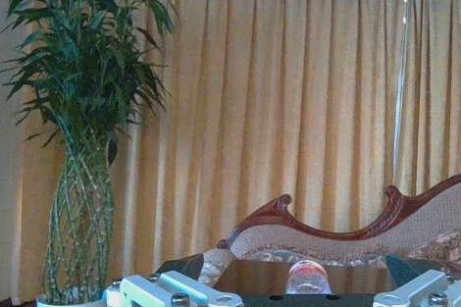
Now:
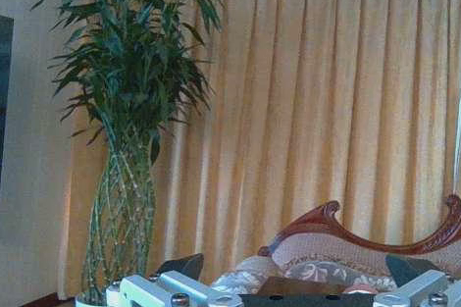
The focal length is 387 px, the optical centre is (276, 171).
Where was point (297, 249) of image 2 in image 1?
[254, 240]
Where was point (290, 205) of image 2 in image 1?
[246, 200]
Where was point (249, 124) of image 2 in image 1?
[204, 123]
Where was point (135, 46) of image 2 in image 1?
[91, 51]
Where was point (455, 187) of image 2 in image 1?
[394, 179]
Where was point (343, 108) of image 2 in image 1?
[293, 107]
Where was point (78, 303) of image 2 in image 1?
[41, 304]
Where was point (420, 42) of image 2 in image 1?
[360, 46]
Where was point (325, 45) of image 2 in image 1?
[274, 48]
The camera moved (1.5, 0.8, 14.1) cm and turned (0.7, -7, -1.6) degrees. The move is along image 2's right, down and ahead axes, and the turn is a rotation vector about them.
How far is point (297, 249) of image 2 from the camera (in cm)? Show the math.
Match in image 1: (254, 240)
Lens distortion: small
Corrected for the turn = (254, 240) rotated by (-0.7, 7, 1.6) degrees = (299, 245)
Shift in y = 245 − 249 = -4 px, too small to triangulate
Estimated depth ≈ 178.9 cm
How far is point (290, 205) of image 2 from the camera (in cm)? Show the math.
Match in image 1: (246, 200)
Lens distortion: small
Corrected for the turn = (246, 200) rotated by (-0.7, 7, 1.6) degrees = (292, 205)
Shift in x = 292 − 290 = 2 px, too small to triangulate
Estimated depth ≈ 243.9 cm
